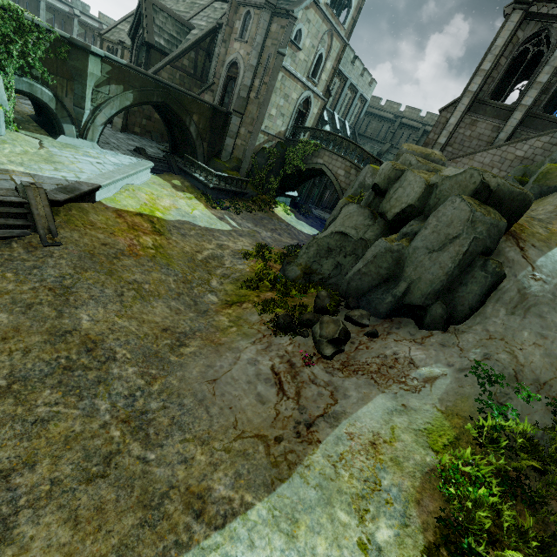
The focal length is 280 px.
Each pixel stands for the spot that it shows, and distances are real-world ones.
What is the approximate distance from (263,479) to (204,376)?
288 cm

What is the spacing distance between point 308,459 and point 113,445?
12.2 feet

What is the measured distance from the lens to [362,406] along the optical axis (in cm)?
648

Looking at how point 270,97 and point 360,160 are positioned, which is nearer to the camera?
point 270,97

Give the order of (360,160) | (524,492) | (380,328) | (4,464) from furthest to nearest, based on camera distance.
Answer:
(360,160) > (380,328) > (524,492) > (4,464)

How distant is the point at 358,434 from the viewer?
235 inches

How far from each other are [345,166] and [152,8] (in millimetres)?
20634

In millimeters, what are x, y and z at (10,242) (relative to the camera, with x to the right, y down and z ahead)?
(-7875, -1063, 8195)

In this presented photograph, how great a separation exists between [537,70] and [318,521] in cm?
2661

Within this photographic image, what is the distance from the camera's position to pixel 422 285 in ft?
26.9

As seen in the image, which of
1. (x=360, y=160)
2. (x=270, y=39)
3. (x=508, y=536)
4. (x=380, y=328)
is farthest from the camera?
(x=360, y=160)

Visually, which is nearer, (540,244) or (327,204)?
(540,244)

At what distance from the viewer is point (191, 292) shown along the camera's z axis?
35.4 feet

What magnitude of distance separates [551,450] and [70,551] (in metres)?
8.34

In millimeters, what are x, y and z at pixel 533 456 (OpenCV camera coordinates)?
(4942, 3455, 5406)

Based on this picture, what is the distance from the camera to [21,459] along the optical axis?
440 centimetres

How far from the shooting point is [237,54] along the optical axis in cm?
2242

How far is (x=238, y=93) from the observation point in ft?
73.3

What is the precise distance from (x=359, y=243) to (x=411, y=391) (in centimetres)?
661

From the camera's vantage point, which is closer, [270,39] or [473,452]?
[473,452]

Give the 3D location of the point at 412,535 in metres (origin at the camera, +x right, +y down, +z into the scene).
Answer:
(2.20, 4.24, 4.59)

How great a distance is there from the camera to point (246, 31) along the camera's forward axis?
2352 cm

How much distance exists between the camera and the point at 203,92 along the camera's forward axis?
79.4 feet
